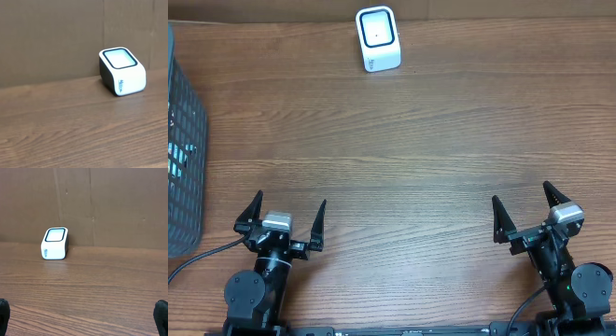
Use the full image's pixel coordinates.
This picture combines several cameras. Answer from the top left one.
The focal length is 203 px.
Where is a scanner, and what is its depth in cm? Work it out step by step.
Location: (122, 71)
Endpoints: (100, 74), (144, 67)
Apparent size = sqrt((144 - 100)^2 + (74 - 67)^2) = 45 px
True size ≈ 11.5 cm
Distance = focal length * true size / apparent size = 203 * 11.5 / 45 = 51.9 cm
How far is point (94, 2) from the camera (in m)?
0.54
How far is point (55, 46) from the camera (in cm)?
58.4
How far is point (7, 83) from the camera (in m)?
0.62
